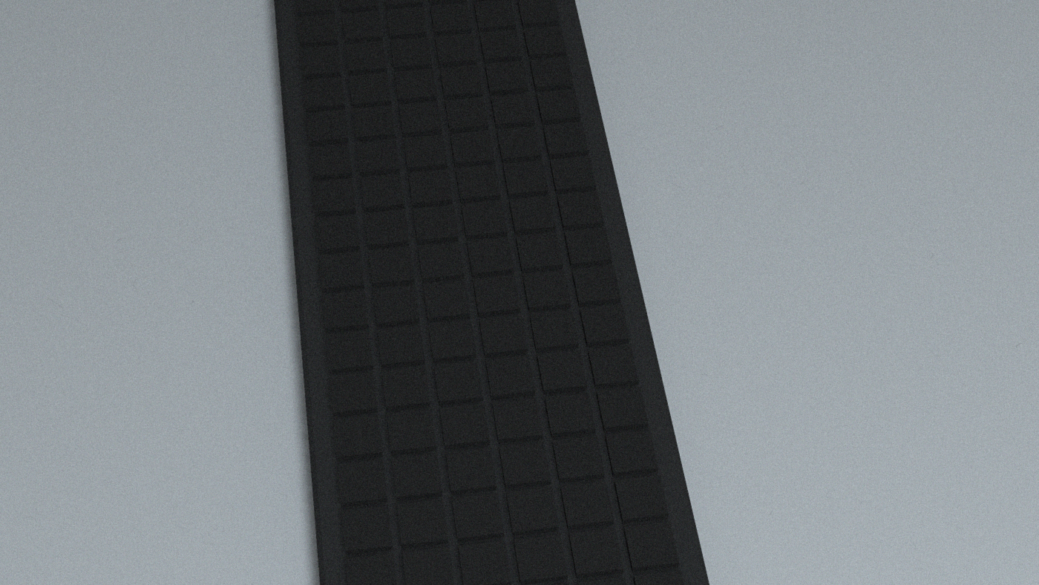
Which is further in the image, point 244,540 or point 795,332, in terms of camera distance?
point 795,332

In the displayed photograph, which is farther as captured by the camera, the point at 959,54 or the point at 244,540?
the point at 959,54

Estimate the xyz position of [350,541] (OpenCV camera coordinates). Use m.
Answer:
(-0.057, 0.084, 0.607)

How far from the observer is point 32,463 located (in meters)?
0.65

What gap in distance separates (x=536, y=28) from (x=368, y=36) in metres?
0.07

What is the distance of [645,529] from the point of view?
2.005 ft

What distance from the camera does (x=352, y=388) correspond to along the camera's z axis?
0.65m

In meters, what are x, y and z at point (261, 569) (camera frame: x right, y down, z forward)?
(-0.089, 0.095, 0.619)

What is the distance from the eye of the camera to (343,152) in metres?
0.72

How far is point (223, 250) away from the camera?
70.7cm

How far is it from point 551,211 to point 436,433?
0.11m

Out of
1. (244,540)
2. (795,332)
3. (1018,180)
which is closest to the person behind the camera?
(244,540)

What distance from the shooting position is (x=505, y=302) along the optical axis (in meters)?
0.67

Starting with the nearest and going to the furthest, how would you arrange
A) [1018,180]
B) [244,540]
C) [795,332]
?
[244,540], [795,332], [1018,180]

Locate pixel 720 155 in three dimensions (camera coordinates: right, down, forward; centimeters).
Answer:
(8.3, -5.7, 74.2)

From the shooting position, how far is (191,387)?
0.67 metres

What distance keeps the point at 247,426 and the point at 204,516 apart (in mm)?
40

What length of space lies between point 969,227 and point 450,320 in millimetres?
216

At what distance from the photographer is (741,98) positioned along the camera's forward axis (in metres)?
0.76

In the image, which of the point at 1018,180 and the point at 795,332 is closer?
the point at 795,332

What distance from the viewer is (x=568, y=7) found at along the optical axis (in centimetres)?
77.6

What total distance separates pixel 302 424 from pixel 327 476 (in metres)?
0.04

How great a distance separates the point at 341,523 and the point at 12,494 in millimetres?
121
